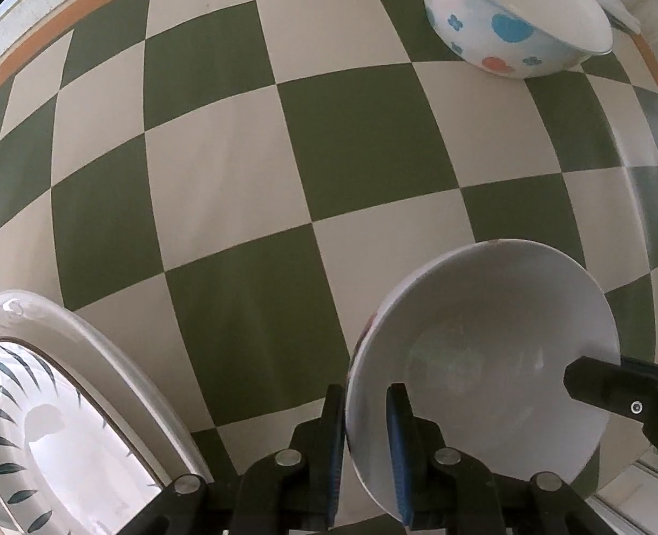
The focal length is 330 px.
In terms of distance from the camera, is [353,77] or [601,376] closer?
[601,376]

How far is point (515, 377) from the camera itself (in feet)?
0.406

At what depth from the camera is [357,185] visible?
14.7 cm

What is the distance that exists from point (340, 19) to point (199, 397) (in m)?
0.213

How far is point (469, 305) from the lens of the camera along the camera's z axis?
0.402 feet

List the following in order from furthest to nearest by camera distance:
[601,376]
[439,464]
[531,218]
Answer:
[531,218] → [601,376] → [439,464]

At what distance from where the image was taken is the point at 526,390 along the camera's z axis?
120 millimetres

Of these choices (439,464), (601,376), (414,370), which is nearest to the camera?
(439,464)

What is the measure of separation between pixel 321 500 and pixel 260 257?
10.4 cm

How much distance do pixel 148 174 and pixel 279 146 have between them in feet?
0.222

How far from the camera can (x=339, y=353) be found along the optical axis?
5.62 inches

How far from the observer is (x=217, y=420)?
139mm

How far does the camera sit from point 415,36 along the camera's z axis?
15.4 centimetres

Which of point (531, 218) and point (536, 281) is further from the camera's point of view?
point (531, 218)

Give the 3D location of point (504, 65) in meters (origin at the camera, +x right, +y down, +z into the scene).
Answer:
(0.086, -0.109, 0.131)

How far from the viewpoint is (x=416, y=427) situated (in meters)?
0.081

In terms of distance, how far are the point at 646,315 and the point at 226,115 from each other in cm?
29.1

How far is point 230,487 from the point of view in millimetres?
67

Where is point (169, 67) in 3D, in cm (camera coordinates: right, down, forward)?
(-9.3, -11.5, 14.8)

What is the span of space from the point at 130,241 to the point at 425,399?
157 millimetres

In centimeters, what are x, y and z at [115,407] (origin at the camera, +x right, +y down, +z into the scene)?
(-7.7, 4.6, 9.1)

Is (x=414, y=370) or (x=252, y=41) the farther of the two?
(x=252, y=41)
